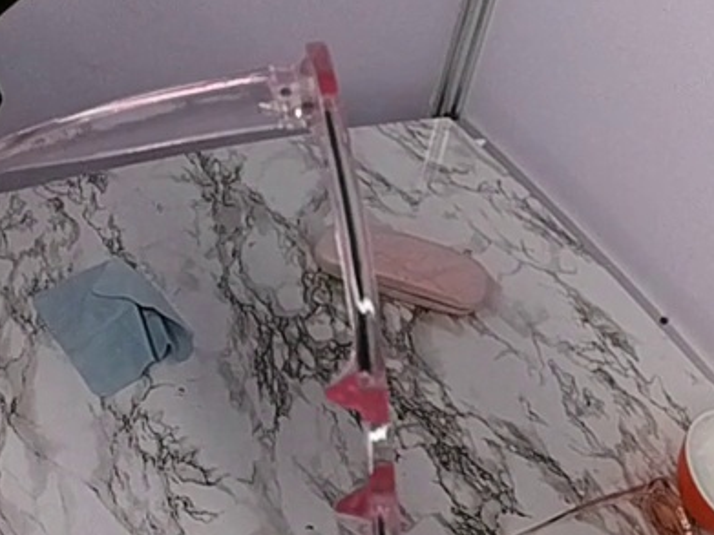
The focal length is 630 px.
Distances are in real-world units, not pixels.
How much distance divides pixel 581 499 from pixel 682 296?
29.7 centimetres

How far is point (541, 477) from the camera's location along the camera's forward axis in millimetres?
455

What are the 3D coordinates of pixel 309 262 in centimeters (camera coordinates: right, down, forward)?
(-4.4, -0.5, 59.1)

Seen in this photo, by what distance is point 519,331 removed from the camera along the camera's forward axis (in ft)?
1.868

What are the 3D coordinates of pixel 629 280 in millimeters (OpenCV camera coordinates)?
(308, 11, 670)

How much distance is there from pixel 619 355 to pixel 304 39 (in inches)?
20.09

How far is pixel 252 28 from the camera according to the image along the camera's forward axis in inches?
27.39

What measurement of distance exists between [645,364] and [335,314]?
0.305 metres

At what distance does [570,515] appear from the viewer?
0.431m

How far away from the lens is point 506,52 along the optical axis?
0.792 metres

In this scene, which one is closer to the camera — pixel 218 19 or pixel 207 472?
pixel 207 472

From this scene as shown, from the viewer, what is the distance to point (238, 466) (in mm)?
423

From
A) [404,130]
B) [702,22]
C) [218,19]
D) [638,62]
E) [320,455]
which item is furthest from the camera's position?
[404,130]

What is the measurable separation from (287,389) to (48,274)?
9.75 inches

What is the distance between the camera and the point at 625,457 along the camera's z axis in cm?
47.9

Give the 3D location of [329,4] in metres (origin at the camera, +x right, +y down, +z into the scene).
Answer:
(-0.035, -0.319, 0.721)

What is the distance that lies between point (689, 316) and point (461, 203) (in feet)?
0.937

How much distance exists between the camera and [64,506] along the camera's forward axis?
0.374 metres

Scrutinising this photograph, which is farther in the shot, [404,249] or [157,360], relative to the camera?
[404,249]

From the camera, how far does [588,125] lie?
70.0 cm

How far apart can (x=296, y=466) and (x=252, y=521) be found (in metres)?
0.054

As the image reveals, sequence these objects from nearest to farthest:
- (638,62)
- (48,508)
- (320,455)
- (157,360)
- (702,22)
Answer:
(48,508), (320,455), (157,360), (702,22), (638,62)

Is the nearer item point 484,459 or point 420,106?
point 484,459
